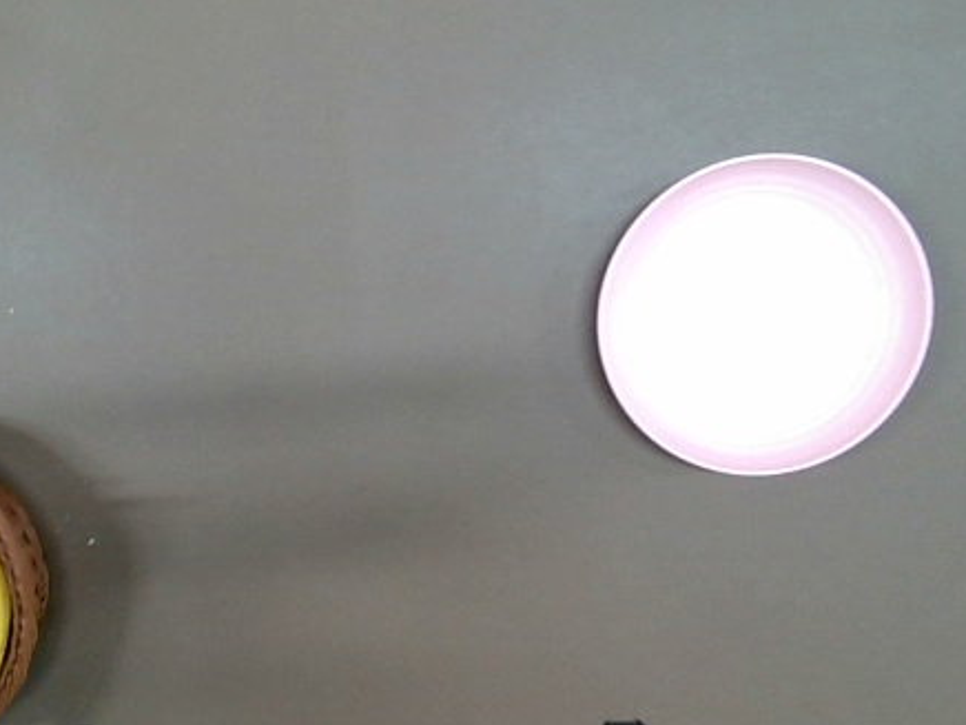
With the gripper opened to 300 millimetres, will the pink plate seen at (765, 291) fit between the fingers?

Yes.

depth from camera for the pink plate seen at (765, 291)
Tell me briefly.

Measured from the camera, the pink plate seen at (765, 291) is 538 millimetres away.

